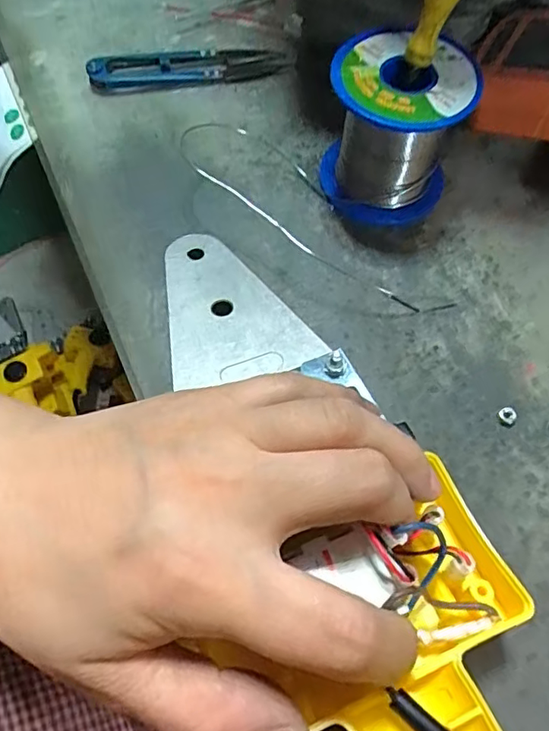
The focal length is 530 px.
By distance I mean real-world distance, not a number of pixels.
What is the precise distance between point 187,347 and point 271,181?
12.1 cm

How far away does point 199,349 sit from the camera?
8.57 inches

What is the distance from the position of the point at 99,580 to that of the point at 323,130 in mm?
260

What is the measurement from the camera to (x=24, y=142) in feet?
0.984

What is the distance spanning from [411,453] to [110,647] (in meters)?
0.099

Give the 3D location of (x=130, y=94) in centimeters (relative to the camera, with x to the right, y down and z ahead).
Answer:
(-8.5, -16.0, 30.8)

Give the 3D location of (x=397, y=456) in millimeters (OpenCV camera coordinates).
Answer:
(37, 27, 162)

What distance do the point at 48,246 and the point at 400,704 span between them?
45.33 inches

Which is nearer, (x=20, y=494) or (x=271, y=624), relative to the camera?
(x=271, y=624)

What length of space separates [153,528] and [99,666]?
0.124 ft

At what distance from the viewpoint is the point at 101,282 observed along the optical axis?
25.5 cm

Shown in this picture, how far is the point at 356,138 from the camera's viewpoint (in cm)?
25.7

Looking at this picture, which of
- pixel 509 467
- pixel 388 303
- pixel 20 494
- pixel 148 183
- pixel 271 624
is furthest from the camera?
pixel 148 183

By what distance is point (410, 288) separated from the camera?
257mm

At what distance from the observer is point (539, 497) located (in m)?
0.215

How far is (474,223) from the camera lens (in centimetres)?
27.5

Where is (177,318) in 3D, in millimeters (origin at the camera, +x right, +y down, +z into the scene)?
(-41, -20, 227)

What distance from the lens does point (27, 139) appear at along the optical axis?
0.980 feet

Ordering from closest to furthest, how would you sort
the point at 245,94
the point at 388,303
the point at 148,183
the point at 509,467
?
the point at 509,467 → the point at 388,303 → the point at 148,183 → the point at 245,94

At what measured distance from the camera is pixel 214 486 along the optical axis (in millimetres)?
143

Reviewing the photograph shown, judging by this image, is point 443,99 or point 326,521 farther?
point 443,99

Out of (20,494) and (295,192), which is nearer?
(20,494)

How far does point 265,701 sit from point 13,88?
0.340 meters
